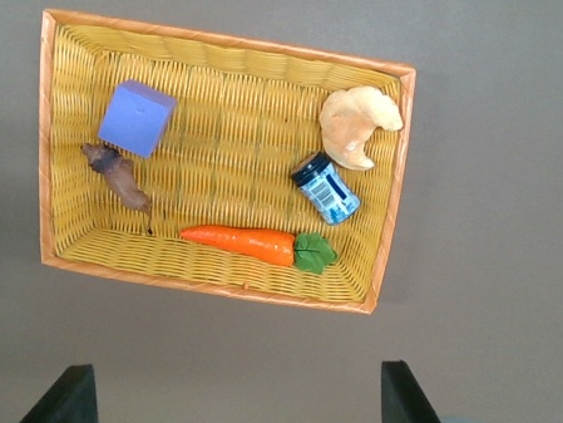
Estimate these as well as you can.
Q1. Which side of the purple cube seen at (139, 109) is the inner side, facing the carrot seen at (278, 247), in the image, right or left?
A. right B. left
A1. A

Q2. In a horizontally mirrored copy of this shot, the purple cube seen at (139, 109) sits on which side of the carrot, right or left?
A. left B. right
A2. B

Q3. Would placing the yellow basket seen at (251, 96) require more free space than placing the purple cube seen at (139, 109)?
A. yes B. no
A3. A

